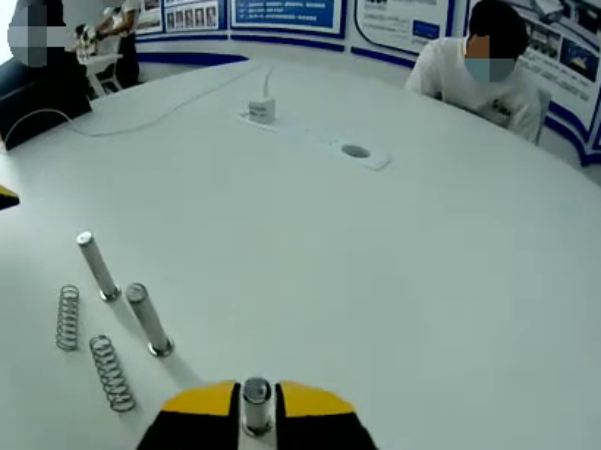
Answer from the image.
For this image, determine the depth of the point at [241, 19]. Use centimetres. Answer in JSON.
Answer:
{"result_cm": 238.1}
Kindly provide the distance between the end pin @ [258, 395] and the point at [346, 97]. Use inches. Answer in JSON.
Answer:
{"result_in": 27.1}
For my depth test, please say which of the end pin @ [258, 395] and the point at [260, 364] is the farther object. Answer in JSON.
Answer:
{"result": "point at [260, 364]"}
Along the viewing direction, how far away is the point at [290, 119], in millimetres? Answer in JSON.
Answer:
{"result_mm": 511}
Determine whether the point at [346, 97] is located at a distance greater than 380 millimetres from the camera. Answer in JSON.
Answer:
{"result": true}
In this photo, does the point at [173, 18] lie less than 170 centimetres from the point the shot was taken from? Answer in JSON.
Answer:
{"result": false}
